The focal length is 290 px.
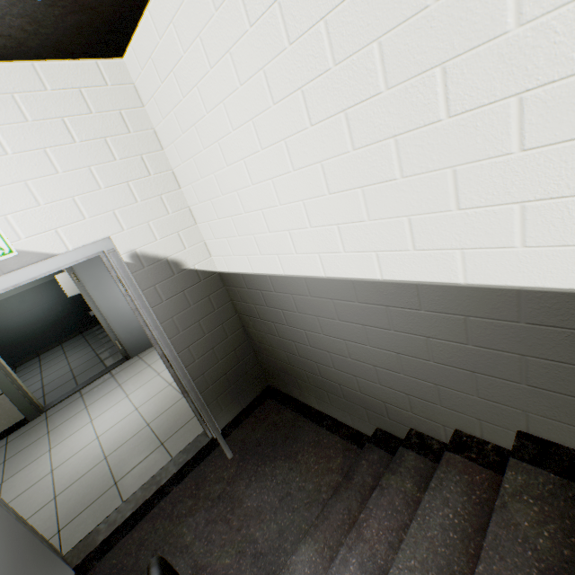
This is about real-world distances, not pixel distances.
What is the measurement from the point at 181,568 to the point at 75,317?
7.81 metres

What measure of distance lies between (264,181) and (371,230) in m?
0.77

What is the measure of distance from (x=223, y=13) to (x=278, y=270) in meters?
1.47

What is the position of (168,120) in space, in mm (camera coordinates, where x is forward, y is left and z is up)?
(2221, 920, 1287)

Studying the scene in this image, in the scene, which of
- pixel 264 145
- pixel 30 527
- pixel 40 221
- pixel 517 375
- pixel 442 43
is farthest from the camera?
pixel 30 527

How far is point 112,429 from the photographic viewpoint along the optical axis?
3.65 metres

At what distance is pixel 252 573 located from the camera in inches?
72.4

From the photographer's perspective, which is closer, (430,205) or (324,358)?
(430,205)

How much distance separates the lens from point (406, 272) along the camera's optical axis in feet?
4.70

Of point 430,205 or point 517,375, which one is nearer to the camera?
point 430,205

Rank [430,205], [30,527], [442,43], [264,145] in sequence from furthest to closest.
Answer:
[30,527]
[264,145]
[430,205]
[442,43]

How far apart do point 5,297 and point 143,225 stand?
7.20 meters

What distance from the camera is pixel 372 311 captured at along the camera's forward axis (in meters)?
1.72

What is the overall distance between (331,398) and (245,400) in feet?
3.69

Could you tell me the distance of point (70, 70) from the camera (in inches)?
79.7

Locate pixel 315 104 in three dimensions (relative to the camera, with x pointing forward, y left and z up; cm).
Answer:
(133, -13, 85)

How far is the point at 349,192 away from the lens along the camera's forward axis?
1.43 metres

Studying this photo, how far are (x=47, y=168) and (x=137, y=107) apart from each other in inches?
33.4

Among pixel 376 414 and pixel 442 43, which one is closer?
pixel 442 43

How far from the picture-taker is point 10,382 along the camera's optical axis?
14.1 feet

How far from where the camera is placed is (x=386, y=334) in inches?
68.1

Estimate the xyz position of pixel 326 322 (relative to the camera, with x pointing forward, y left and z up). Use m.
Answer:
(2.08, -0.28, -0.26)

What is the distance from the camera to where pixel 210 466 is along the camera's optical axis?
266cm
